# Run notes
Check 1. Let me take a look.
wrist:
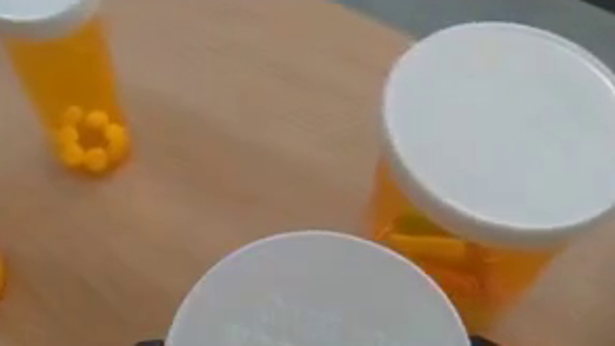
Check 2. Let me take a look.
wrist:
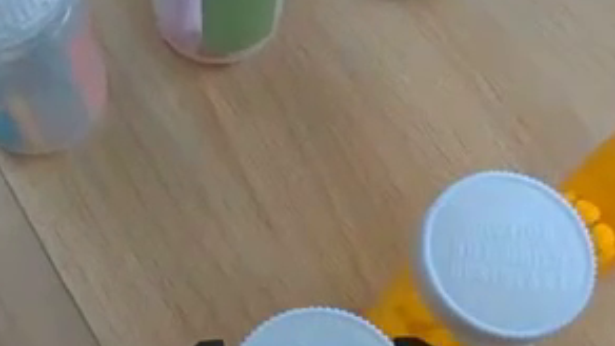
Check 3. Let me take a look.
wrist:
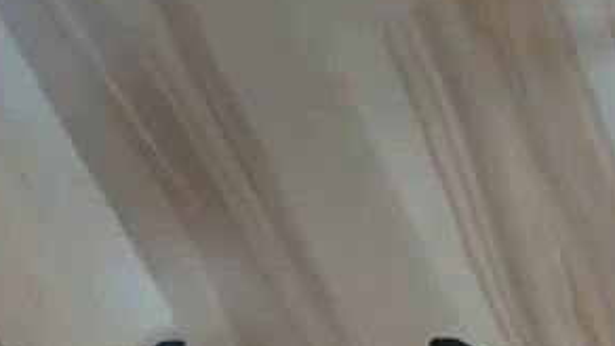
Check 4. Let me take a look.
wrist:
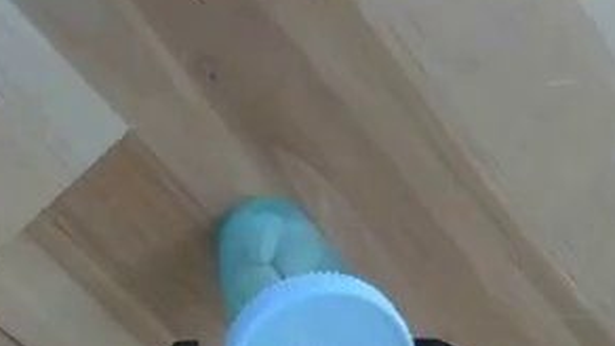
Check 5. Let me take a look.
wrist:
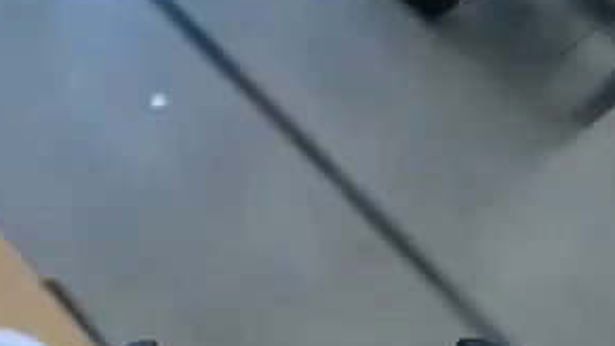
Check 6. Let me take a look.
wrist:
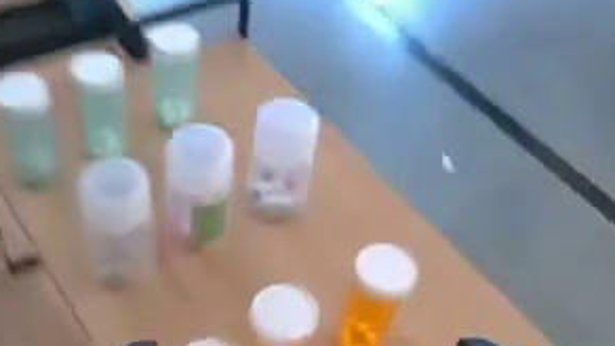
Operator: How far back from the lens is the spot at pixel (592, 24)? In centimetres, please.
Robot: Around 247.2 cm.
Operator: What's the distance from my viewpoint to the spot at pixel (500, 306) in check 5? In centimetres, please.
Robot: Depth: 183.5 cm.
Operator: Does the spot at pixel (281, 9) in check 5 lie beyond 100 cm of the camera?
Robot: Yep
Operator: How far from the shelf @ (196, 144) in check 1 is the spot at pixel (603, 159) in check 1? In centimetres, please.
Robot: roughly 10.8 cm
